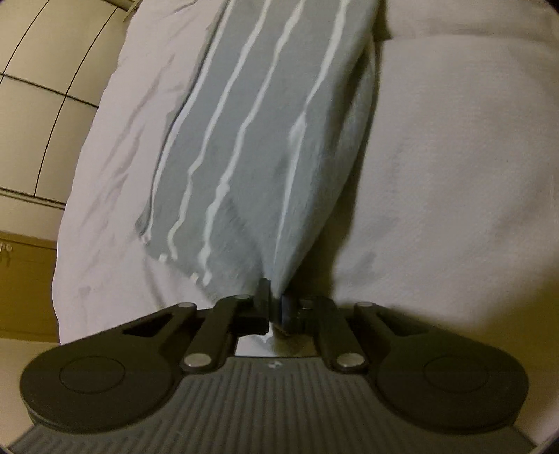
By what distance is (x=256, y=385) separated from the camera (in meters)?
0.056

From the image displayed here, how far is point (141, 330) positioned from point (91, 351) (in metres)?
0.023

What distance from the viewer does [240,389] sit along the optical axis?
0.178 ft

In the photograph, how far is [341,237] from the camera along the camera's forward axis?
0.473ft

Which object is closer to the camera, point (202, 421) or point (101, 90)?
point (202, 421)

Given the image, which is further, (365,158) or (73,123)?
(73,123)

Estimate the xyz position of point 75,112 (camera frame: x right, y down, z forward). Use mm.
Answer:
(-1419, -812, 1270)

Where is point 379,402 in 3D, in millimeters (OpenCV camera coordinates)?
(23, 40, 48)

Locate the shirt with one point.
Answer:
(266, 140)

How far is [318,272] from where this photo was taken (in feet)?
0.481

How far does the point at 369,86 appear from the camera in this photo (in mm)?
135

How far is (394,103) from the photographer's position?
0.415ft

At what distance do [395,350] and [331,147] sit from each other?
0.369 ft

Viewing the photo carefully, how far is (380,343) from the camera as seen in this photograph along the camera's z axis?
72 mm

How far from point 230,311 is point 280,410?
0.051m

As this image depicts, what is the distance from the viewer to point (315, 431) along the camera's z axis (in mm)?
42

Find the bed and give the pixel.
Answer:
(454,175)

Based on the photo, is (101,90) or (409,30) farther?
(101,90)

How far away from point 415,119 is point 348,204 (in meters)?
0.061
